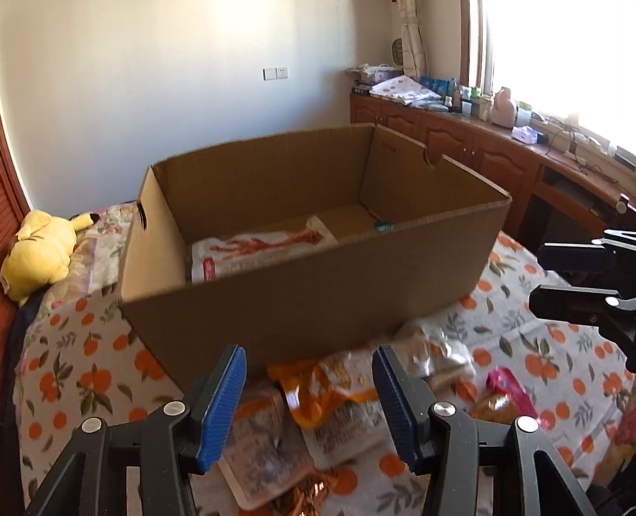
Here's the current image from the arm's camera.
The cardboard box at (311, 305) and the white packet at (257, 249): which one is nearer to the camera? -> The cardboard box
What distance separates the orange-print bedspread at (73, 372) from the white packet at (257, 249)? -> 249 millimetres
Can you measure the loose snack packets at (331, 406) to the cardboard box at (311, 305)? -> 67 millimetres
